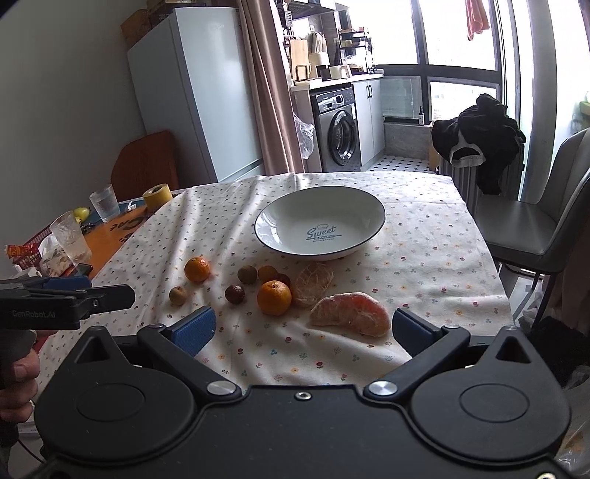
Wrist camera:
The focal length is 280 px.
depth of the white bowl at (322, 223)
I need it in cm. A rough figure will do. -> 44 centimetres.
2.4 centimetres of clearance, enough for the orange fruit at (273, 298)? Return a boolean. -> False
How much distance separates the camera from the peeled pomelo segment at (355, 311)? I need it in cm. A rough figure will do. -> 28 centimetres.
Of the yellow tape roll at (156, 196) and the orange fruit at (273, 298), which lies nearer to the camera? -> The orange fruit.
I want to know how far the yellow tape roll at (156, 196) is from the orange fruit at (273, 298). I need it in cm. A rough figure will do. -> 51 centimetres.
